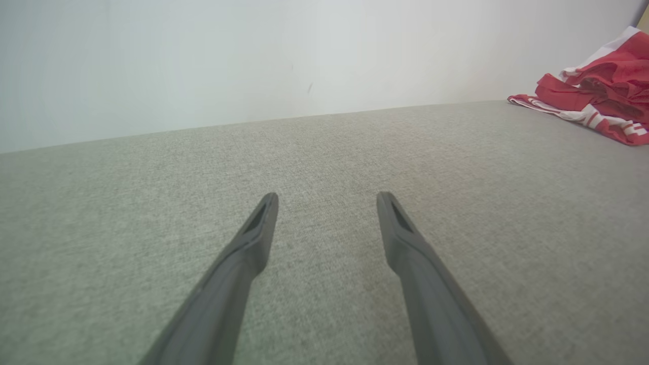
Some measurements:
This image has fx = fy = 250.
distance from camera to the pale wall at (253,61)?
395 mm

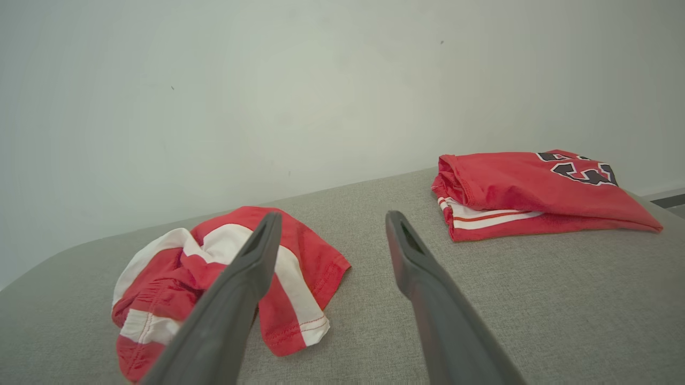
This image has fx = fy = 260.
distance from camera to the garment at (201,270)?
204 mm

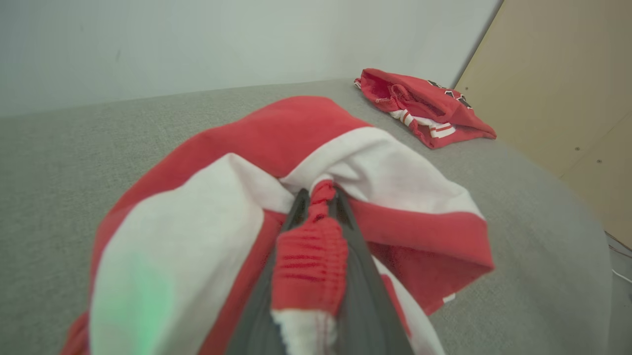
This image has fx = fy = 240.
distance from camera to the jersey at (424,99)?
314 mm

